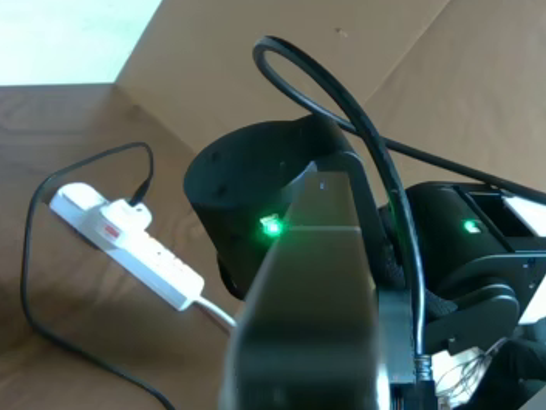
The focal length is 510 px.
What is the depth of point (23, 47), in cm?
71.1
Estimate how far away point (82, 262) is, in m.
0.571
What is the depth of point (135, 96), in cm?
99.8
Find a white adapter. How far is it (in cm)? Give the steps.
Location: (110, 223)
Endpoints: (67, 184), (202, 290)
Size in the image = √((202 - 67)² + (290 - 184)²) = 172 px
Physical size ≈ 20.7 cm
Distance from the camera = focal length · physical size / size in the image = 510 · 20.7 / 172 = 61.4 cm
